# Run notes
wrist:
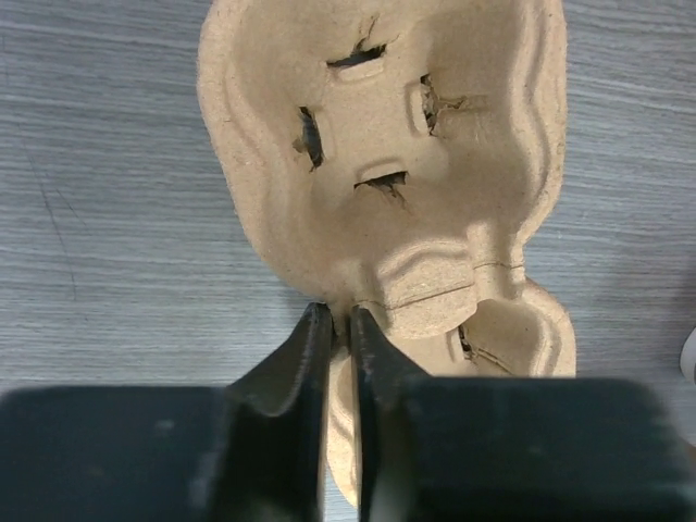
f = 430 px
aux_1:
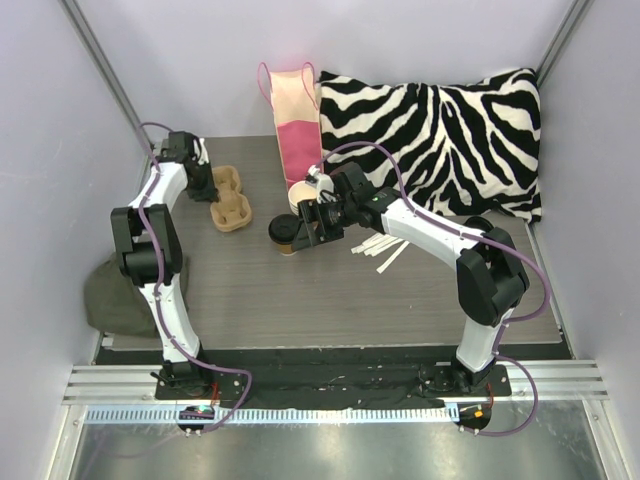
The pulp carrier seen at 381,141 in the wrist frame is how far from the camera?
6.4 inches
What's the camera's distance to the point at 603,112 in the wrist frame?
7.7 inches
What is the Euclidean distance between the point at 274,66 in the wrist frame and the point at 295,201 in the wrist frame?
1.7 inches
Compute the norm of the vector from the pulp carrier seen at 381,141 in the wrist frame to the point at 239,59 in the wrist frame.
2.5 inches
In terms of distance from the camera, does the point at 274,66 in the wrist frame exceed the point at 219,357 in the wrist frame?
no
